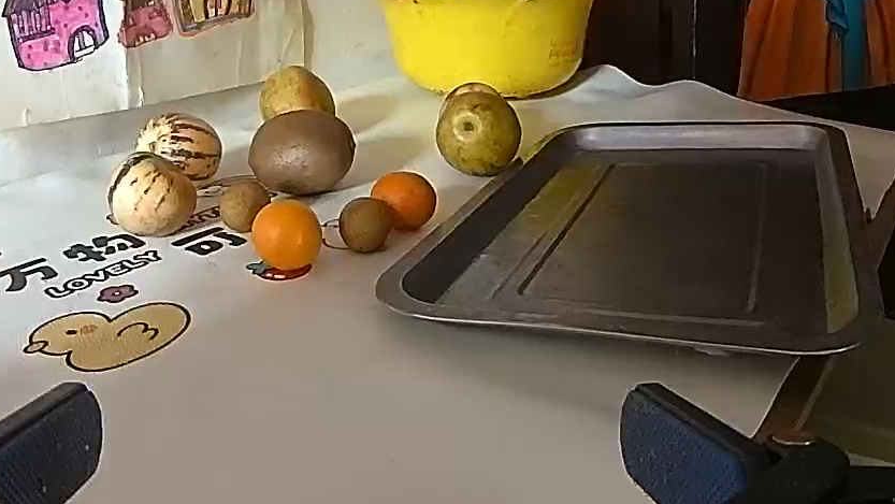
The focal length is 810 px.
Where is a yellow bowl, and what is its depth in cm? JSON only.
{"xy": [487, 34], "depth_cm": 62.2}
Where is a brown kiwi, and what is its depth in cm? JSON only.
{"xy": [301, 153], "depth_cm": 46.0}
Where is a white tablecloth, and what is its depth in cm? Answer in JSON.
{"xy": [309, 425], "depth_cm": 25.8}
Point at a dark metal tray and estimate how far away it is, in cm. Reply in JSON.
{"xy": [643, 233], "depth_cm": 38.0}
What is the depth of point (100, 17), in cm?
54.9
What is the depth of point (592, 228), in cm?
39.7
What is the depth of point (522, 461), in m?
0.232
